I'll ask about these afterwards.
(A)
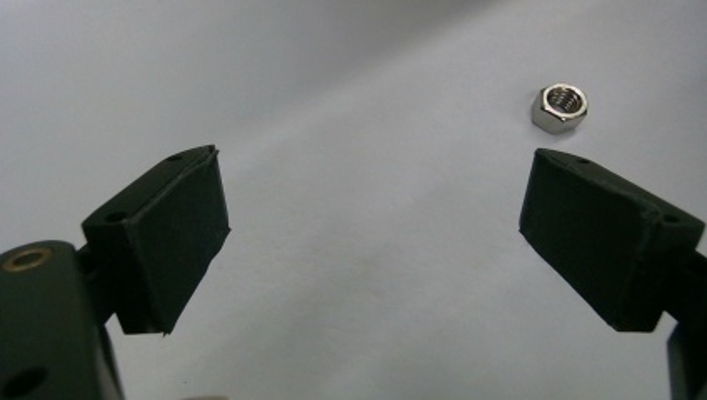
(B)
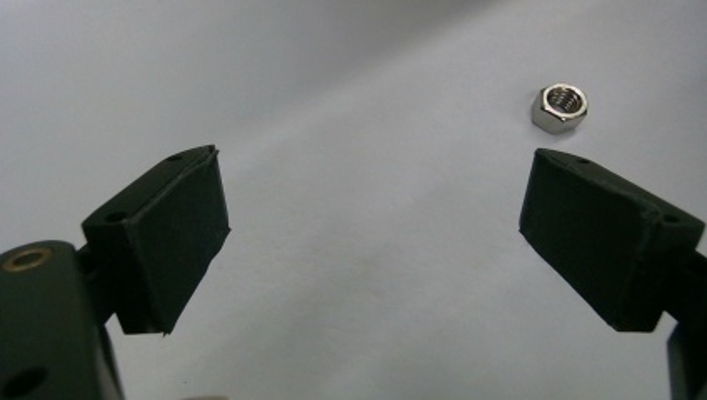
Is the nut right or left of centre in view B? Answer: Right.
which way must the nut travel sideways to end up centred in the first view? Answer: Left.
